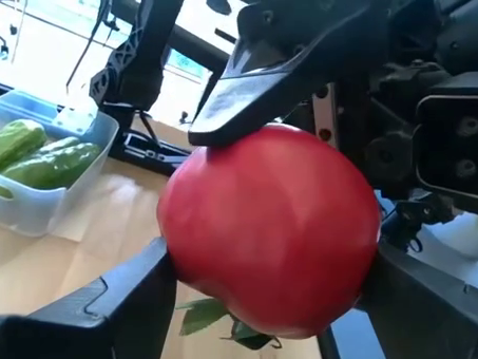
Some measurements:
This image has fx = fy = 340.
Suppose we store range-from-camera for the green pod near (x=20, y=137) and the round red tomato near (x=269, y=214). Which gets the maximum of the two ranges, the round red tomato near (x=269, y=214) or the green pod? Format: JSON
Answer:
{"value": "the green pod"}
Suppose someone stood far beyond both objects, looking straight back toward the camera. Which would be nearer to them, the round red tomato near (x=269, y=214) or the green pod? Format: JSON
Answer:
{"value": "the green pod"}
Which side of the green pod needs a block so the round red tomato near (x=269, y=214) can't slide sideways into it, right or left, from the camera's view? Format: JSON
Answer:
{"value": "right"}
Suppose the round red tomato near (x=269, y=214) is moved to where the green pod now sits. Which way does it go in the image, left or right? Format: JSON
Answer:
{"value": "left"}
